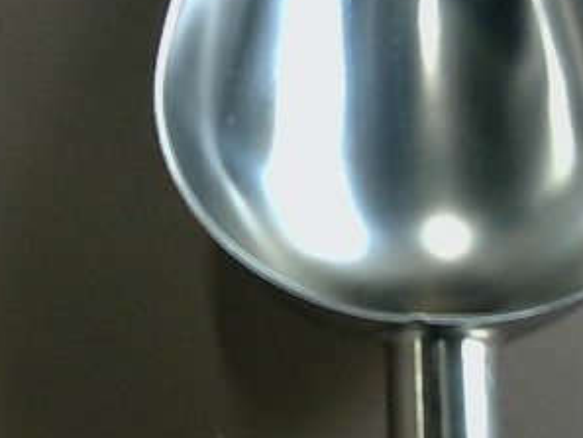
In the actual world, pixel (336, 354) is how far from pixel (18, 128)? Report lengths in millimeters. 86
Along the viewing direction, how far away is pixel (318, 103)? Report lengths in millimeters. 162
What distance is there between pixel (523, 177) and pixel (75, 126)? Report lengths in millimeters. 100
